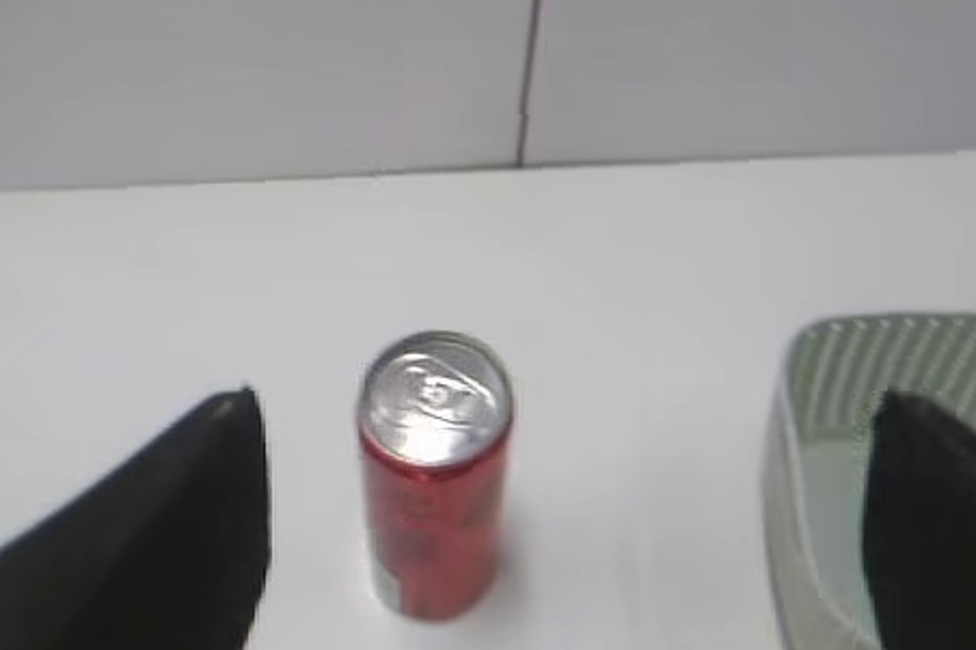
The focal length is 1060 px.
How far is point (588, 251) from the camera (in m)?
0.61
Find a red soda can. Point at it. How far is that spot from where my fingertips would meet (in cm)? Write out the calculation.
Where the fingertips would meet: pixel (567, 475), depth ≈ 12.0 cm
Red soda can: pixel (437, 474), depth ≈ 36.0 cm
Forward = object depth − fingertip depth = 36.0 − 12.0 = 24.0 cm
Right of the fingertips ≈ -4.0 cm
Down from the fingertips ≈ 6.4 cm
Total distance = √(forward² + right² + down²) = √(24.0² + (-4.0)² + 6.4²) = 25.2 cm
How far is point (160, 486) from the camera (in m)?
0.09
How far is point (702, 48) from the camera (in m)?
0.64
